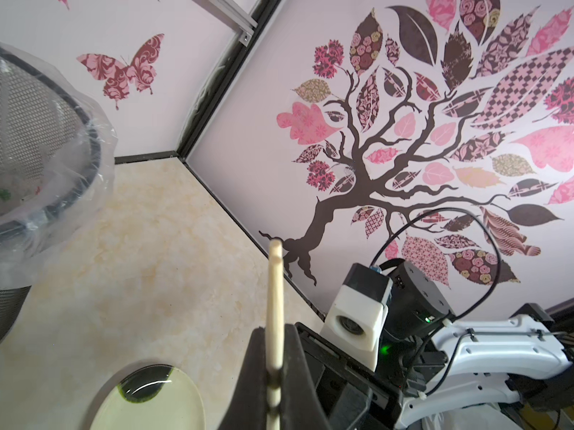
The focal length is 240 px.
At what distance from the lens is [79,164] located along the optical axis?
0.19 metres

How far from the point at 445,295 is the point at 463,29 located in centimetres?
64.0

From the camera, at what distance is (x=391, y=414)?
19.8 centimetres

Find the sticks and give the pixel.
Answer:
[276, 291]

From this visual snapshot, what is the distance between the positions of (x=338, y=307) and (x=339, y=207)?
1.955 feet

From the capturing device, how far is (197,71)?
0.64 meters

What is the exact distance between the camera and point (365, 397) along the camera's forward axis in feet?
0.61

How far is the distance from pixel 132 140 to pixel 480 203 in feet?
3.04

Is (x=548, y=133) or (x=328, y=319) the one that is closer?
(x=328, y=319)

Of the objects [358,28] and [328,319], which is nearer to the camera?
[328,319]

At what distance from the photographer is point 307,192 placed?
769mm

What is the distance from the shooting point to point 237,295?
1.930 feet

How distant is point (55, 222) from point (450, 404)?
55.7 centimetres

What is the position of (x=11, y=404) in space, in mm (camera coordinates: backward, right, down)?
(-255, -311, 200)

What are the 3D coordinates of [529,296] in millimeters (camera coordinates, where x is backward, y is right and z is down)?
(-678, 620, 196)

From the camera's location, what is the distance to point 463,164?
63.4cm

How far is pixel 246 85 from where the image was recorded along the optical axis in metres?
0.73

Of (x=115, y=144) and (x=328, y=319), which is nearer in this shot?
(x=328, y=319)
